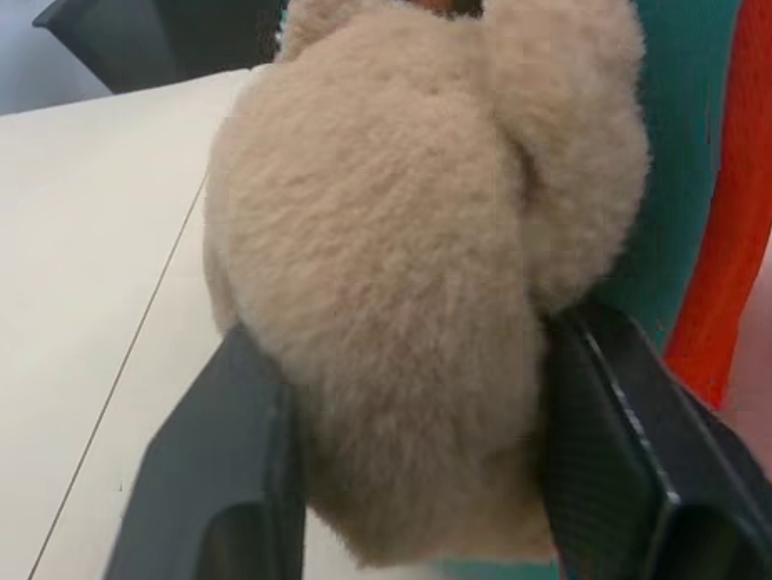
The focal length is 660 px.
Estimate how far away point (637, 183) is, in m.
0.077
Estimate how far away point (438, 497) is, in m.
0.075
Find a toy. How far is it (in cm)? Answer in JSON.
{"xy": [420, 350], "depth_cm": 6.9}
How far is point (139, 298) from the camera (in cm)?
43.2
